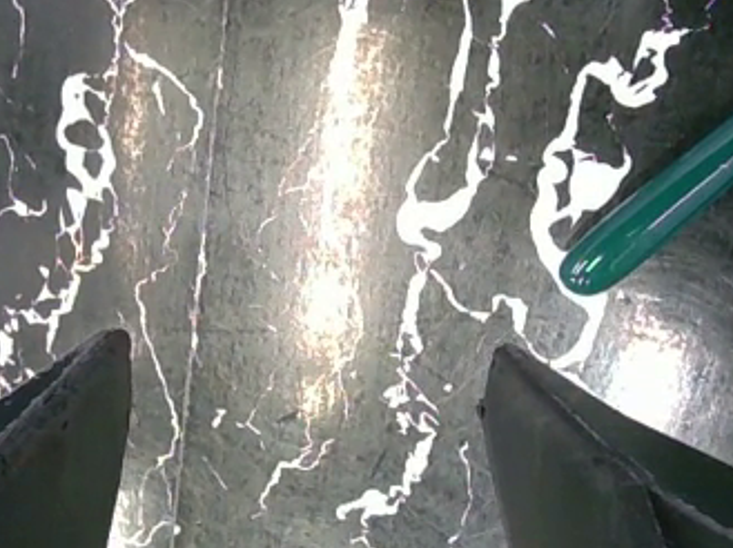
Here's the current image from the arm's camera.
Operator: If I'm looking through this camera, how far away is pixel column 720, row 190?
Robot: 8.9 inches.
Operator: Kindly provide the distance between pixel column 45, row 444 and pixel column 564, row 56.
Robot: 7.2 inches.
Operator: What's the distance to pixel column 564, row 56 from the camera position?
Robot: 9.4 inches.
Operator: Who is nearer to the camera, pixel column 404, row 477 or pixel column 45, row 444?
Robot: Pixel column 45, row 444.
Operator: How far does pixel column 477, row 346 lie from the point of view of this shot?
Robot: 10.6 inches.
